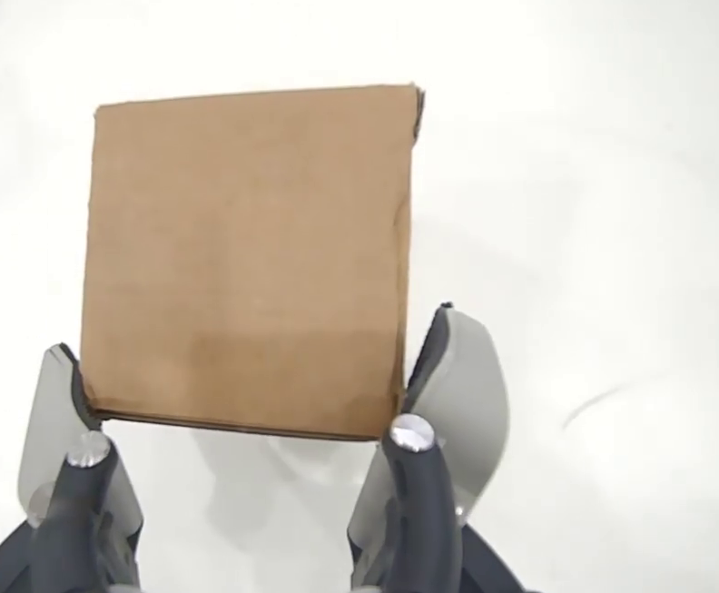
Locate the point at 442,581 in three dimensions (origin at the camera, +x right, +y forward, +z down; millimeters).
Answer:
(13, 66, 44)

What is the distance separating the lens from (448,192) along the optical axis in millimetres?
187

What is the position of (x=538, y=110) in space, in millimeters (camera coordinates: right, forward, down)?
(69, 190, -72)

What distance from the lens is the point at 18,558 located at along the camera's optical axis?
0.06 m

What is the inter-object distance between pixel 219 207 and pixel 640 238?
15.9 cm

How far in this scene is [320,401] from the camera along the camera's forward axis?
0.317 feet

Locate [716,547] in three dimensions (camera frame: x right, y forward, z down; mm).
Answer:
(130, 165, 90)

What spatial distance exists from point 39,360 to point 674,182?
285 millimetres

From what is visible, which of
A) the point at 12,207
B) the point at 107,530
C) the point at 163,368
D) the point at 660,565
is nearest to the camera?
the point at 107,530

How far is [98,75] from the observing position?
204 mm

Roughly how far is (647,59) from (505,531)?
0.19 metres

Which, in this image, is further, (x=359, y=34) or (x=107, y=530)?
(x=359, y=34)

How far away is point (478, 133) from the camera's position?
19.0cm

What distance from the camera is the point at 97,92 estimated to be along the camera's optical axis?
0.20 metres

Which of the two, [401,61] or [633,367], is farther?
[401,61]

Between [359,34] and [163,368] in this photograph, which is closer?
[163,368]

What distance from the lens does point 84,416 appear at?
0.09m

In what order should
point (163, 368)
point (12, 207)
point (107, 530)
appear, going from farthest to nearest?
point (12, 207) → point (163, 368) → point (107, 530)

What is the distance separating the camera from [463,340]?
10.1cm

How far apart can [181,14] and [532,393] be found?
0.23 m

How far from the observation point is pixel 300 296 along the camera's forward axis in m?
0.10

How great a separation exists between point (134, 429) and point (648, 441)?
209mm

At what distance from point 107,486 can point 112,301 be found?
0.04 m
